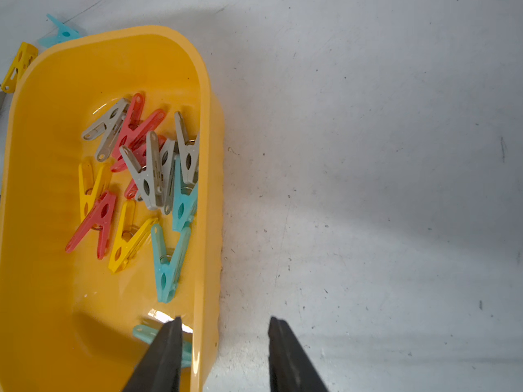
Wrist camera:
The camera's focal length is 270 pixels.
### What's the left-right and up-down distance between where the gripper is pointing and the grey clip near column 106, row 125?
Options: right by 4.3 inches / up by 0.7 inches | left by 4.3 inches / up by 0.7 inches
left by 4.3 inches / up by 0.7 inches

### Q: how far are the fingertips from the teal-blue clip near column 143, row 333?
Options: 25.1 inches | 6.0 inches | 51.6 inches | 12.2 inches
6.0 inches

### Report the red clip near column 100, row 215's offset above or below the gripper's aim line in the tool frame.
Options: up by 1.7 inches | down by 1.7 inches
down by 1.7 inches

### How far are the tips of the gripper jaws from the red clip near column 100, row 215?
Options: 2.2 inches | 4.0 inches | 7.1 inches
7.1 inches

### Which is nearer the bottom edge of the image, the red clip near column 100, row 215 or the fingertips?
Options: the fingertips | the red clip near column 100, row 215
the fingertips

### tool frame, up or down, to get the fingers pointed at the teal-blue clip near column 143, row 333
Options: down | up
down

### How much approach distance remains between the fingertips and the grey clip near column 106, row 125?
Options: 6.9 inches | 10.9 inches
6.9 inches

